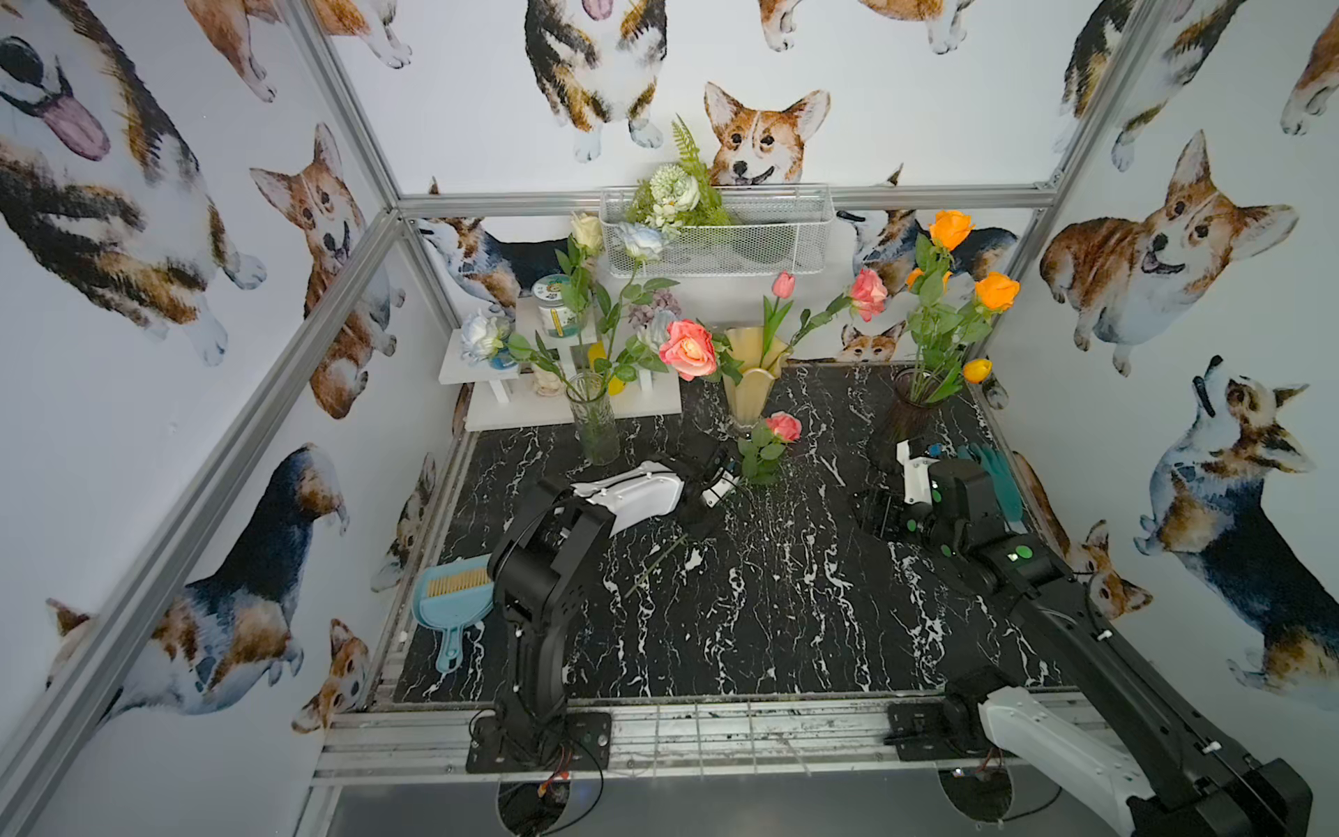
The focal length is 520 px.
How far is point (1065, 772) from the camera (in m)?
0.54
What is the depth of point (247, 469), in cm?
59.1
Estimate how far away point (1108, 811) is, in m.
0.49
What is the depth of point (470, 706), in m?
0.80
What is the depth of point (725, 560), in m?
0.93
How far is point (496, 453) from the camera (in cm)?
108.9
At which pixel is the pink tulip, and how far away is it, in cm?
(782, 285), 90.5 cm
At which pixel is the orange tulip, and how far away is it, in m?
(976, 372), 0.807 m
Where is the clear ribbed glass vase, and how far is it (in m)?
(600, 439), 1.011 m
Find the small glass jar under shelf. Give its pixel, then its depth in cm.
(542, 383), 117.4 cm
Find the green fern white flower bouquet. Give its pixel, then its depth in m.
(681, 194), 0.789 m
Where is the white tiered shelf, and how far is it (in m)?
(557, 369), 0.916 m
